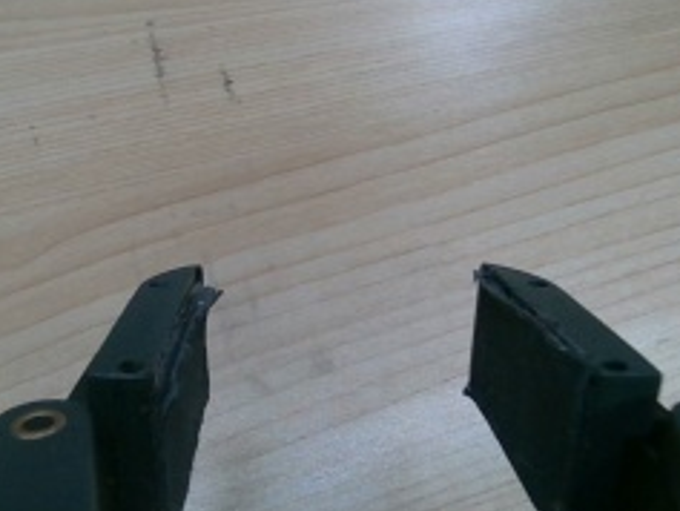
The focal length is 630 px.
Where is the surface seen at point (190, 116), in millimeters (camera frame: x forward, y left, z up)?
(196, 48, 44)

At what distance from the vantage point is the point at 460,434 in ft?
0.486

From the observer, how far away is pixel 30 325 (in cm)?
15.5

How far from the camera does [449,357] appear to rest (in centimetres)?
15.8

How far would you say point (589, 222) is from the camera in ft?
0.600

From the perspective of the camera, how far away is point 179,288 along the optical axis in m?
0.093

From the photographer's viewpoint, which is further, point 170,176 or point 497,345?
point 170,176

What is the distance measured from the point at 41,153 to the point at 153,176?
3.7cm

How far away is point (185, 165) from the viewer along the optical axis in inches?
7.33

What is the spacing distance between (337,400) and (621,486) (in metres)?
0.080

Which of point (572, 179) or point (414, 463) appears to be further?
point (572, 179)

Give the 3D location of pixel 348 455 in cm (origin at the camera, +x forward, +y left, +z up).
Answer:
(14.4, -0.2, -4.6)

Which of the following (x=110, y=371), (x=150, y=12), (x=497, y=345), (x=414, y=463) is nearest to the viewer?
(x=110, y=371)

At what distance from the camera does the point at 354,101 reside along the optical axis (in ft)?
0.667

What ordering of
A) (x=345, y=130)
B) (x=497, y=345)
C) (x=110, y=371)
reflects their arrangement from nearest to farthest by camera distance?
(x=110, y=371)
(x=497, y=345)
(x=345, y=130)

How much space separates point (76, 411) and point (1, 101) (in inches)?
6.58

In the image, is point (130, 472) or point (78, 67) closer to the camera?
point (130, 472)

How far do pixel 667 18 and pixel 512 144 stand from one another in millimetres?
86

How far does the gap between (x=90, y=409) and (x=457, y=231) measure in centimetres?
12.8

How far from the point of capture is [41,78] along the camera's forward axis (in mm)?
202

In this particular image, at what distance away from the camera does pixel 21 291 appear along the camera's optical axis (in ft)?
0.526

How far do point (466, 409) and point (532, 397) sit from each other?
66 millimetres

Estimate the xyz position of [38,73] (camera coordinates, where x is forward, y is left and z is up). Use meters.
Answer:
(0.203, 0.102, 0.062)
